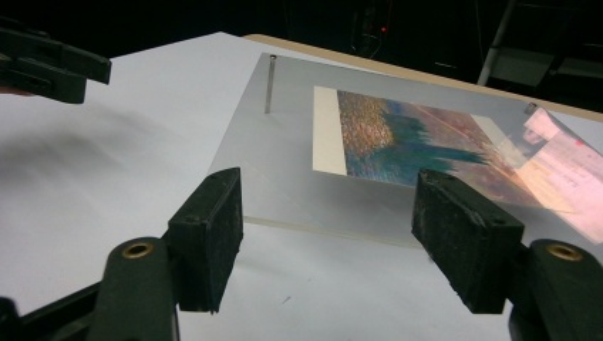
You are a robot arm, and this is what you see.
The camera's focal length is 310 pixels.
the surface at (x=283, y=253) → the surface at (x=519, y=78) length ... 1.709 metres
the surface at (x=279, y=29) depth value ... 1.458 metres
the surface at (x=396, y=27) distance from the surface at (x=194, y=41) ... 1.586 metres
